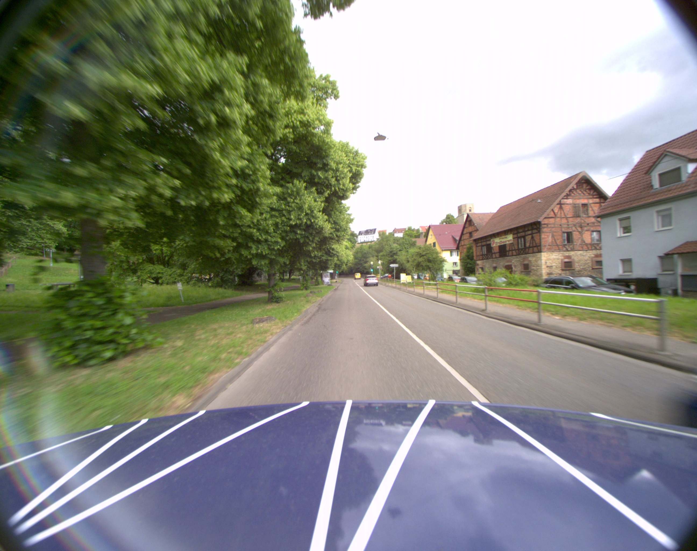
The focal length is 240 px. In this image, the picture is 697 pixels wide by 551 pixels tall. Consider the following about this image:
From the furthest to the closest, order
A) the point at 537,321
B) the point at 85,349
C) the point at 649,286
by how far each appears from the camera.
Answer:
the point at 649,286 > the point at 537,321 > the point at 85,349

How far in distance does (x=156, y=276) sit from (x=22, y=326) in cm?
1782

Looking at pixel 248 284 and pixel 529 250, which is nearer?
pixel 529 250

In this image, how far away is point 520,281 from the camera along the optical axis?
54.9 feet

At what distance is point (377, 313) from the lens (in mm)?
10542

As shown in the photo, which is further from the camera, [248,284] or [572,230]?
[248,284]

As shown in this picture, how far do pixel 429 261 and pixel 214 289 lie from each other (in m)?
21.3

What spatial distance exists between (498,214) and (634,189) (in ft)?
62.4

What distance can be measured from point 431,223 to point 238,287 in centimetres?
5227

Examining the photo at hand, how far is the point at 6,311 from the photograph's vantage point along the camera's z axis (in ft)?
48.3

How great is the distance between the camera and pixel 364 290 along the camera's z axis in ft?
83.9

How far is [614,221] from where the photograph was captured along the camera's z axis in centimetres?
1785

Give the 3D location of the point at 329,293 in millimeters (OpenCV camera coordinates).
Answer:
(-1887, 1414, 22819)

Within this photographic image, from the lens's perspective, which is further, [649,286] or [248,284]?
[248,284]

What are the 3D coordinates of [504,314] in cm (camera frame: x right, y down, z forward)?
(580, 137, 921)

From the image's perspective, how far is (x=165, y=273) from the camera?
2592 centimetres

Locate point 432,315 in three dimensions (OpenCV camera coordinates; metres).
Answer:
(3.36, 1.51, 9.90)

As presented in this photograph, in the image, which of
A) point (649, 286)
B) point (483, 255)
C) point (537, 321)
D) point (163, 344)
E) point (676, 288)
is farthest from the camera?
point (483, 255)

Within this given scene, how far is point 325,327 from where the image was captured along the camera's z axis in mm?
8054

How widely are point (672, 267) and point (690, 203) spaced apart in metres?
3.70

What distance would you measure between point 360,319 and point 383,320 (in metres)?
0.98

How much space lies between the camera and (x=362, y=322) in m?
8.79

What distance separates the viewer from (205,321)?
9168 millimetres
